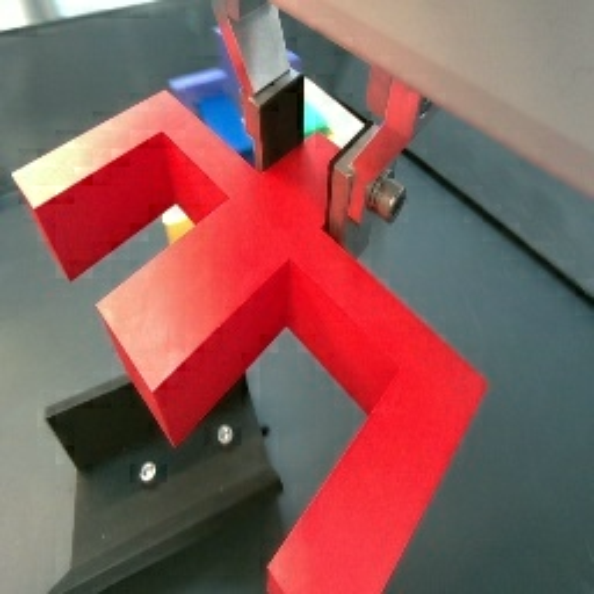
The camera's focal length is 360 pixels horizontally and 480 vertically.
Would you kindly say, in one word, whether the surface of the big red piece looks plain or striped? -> Plain
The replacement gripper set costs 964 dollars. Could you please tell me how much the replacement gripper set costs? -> The replacement gripper set costs 964 dollars.
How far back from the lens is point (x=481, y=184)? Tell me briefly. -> Roughly 380 millimetres from the viewpoint.
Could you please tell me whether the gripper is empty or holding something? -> Holding something
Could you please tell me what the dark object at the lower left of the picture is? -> A black angled bracket with screws
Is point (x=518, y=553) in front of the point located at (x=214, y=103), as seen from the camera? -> yes
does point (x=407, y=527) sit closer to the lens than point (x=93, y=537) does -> yes
